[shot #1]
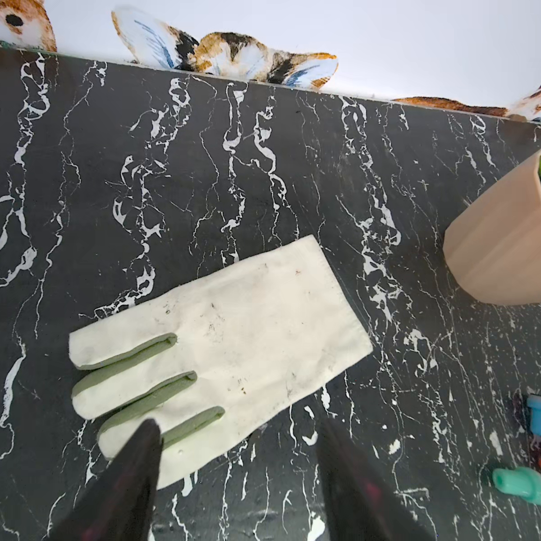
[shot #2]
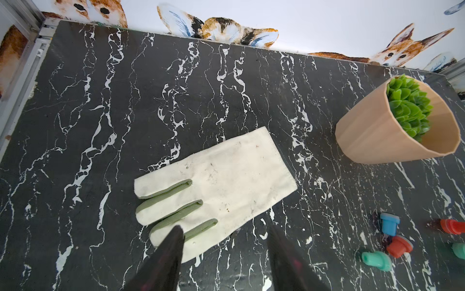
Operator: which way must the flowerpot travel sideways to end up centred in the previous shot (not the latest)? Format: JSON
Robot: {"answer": "left"}
